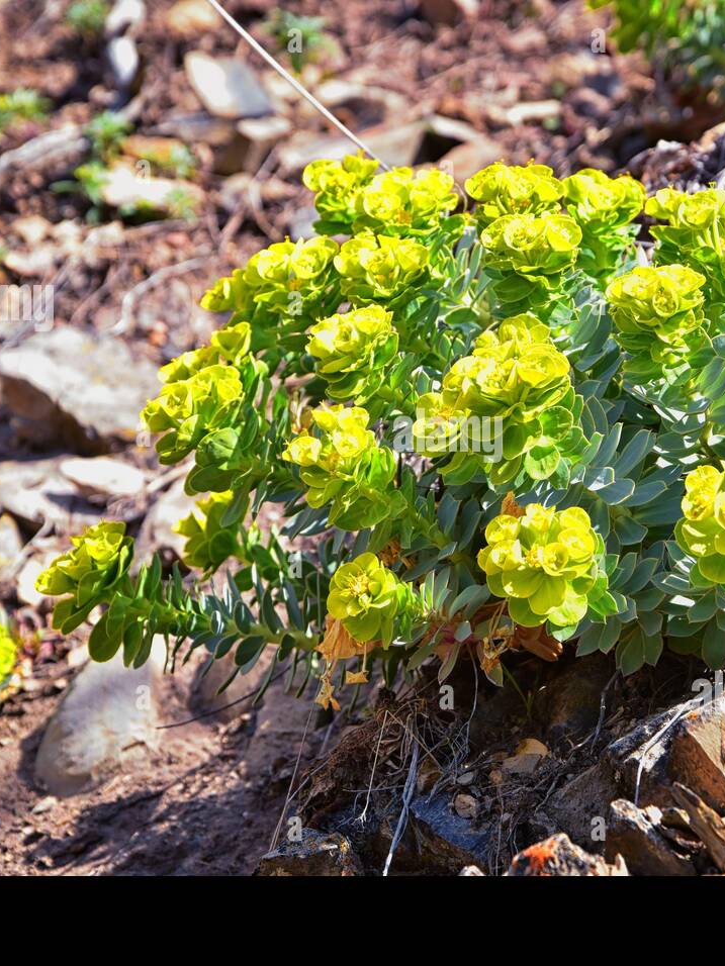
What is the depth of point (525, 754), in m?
2.793
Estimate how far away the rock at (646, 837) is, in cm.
228.5
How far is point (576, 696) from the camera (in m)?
2.857
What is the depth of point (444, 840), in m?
2.693
